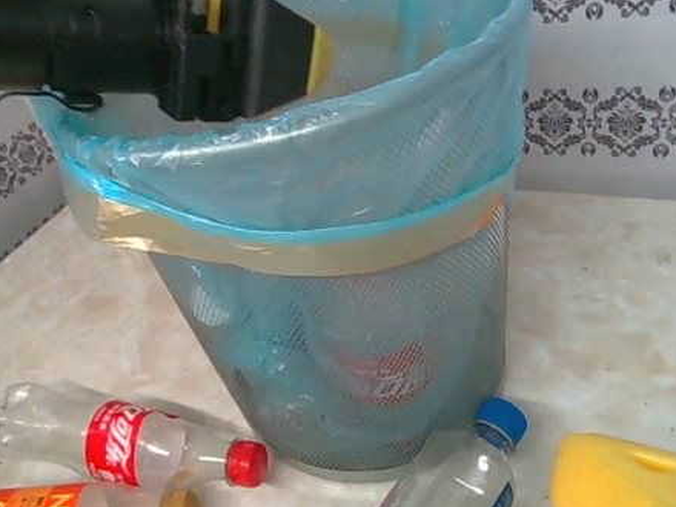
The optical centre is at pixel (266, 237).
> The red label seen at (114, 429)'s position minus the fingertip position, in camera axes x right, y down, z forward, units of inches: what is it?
(-4.3, 4.0, 13.2)
